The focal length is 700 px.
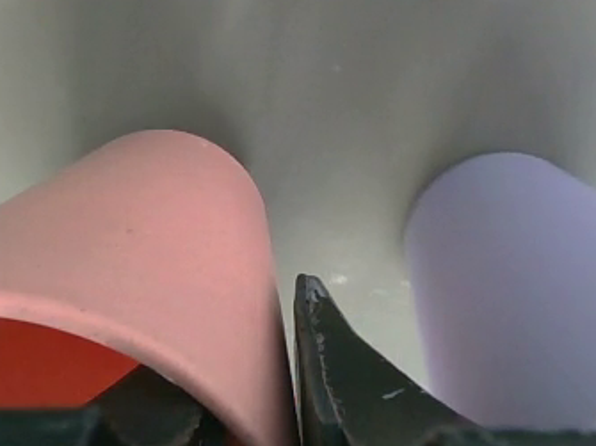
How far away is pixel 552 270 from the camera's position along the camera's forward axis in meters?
0.146

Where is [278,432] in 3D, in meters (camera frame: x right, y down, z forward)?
(-0.003, 0.027, 0.091)

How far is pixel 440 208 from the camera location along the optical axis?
0.207 metres

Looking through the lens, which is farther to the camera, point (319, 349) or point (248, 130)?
point (248, 130)

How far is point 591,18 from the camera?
202 millimetres

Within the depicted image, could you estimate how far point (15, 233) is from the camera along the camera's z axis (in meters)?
0.093

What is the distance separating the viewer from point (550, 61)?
0.207 metres

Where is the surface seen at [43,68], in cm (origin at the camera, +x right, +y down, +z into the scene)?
(-7.4, -4.5, 19.8)

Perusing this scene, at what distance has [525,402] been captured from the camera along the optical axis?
122 millimetres

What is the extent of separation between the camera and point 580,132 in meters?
0.218

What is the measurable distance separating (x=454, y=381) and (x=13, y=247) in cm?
9.8

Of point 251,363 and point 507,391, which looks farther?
point 507,391

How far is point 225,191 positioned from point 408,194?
78 millimetres

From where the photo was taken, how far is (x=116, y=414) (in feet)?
0.252

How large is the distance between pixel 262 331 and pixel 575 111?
14.8 cm

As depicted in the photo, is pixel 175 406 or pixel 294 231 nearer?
pixel 175 406

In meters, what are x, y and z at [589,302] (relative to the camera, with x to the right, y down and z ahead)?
(0.054, 0.015, 0.132)

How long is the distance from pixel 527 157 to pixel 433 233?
4.3 cm

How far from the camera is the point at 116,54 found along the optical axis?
19.8 centimetres

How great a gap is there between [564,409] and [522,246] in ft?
0.175

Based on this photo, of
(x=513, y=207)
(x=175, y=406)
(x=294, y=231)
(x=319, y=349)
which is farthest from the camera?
(x=294, y=231)

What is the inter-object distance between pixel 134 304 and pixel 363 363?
3.3 centimetres

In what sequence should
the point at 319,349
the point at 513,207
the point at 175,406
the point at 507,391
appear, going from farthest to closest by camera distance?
the point at 513,207
the point at 507,391
the point at 319,349
the point at 175,406
